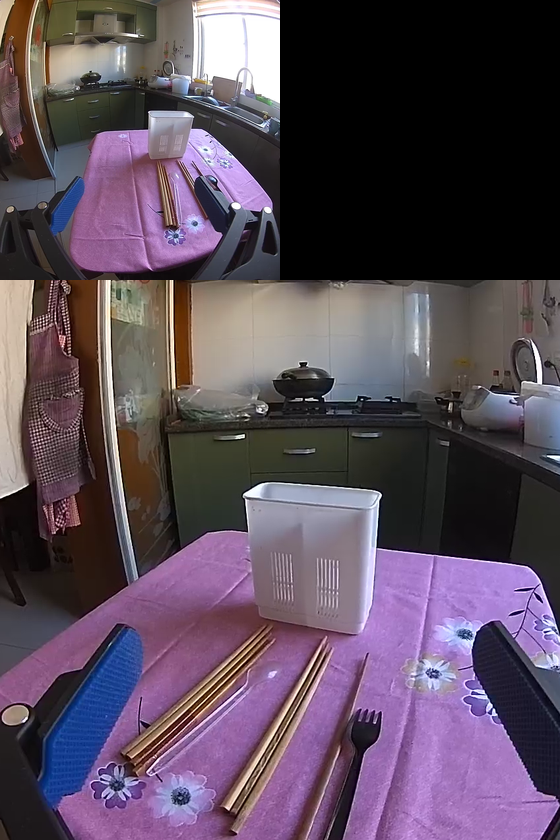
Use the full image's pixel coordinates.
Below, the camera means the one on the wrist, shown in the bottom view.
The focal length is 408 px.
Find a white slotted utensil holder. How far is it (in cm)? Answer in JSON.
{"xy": [311, 557], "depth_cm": 43.1}
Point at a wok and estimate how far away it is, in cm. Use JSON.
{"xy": [302, 380], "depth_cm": 192.9}
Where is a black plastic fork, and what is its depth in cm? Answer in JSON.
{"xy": [351, 782], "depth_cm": 26.4}
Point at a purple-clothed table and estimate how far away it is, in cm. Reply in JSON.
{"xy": [412, 802], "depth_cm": 24.0}
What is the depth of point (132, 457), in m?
1.517
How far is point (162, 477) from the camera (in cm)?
188.8
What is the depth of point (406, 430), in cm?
187.1
